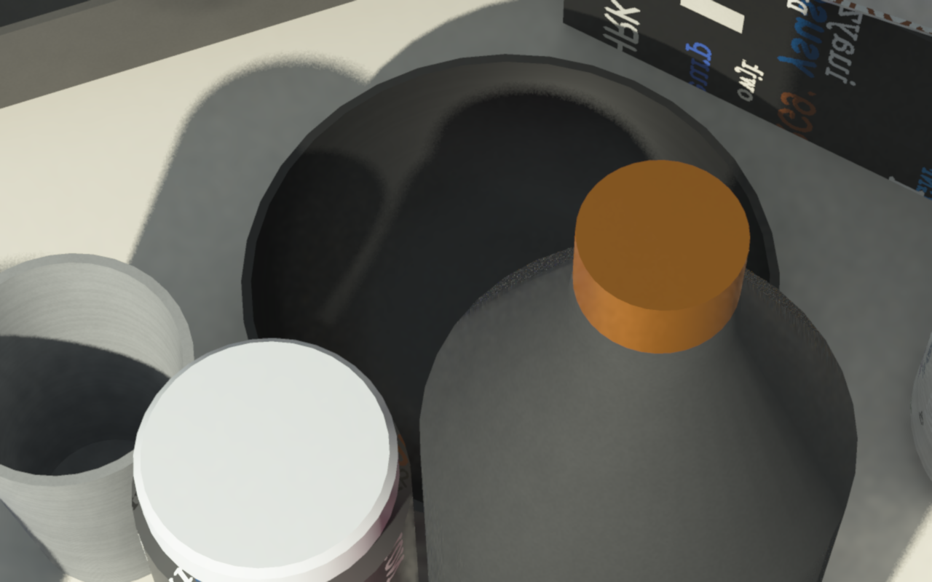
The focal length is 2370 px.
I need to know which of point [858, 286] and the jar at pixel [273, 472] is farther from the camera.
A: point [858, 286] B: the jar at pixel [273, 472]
A
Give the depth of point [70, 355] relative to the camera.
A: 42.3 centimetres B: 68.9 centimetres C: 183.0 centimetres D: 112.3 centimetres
B
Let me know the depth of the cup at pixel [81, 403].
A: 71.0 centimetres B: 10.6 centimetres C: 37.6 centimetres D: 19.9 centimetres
A
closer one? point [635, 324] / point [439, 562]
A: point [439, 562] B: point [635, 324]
B
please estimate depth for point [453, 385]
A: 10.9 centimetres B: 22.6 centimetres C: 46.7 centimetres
C
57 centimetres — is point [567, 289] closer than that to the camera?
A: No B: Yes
B
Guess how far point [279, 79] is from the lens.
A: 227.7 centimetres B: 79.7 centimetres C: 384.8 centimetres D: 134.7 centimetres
B
